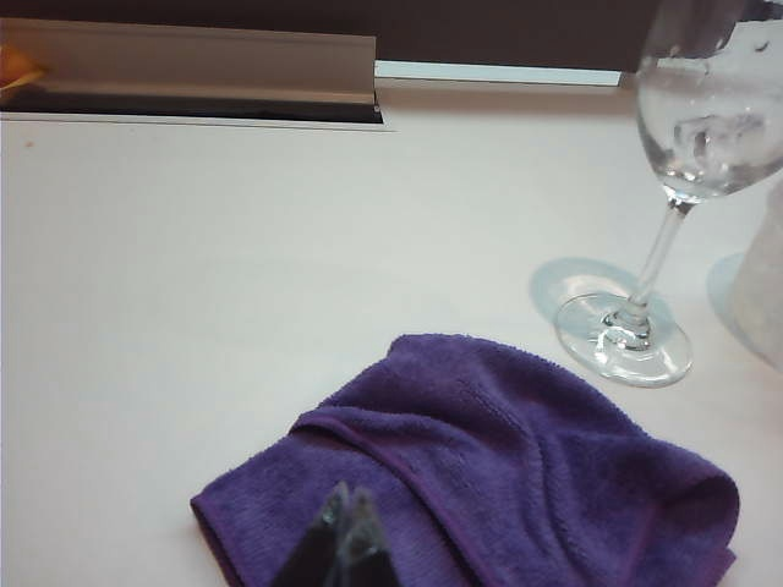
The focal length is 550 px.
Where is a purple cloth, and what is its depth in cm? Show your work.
Pixel: (489, 464)
Edges: (247, 460), (706, 460)
Size in the image = 706 - 247 = 459 px
Real size: about 17.2 cm
Depth = focal length * real size / size in the image = 550 * 17.2 / 459 = 20.6 cm
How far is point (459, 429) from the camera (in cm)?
22.3
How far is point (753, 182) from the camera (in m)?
0.223
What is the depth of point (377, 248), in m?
0.355
